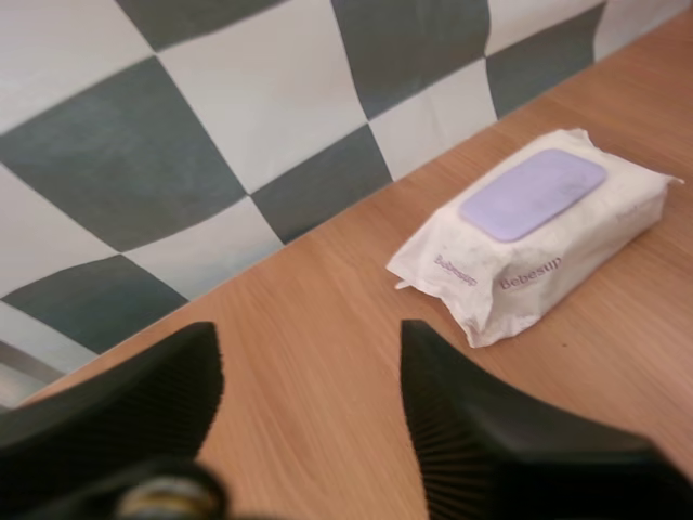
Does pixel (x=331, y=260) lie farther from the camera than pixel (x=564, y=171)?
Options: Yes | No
Yes
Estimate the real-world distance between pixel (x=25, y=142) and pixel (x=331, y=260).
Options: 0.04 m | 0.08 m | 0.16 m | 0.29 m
0.29 m
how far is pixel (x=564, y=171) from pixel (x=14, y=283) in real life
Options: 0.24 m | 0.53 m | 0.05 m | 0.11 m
0.53 m
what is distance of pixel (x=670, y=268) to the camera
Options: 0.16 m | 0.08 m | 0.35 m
0.35 m
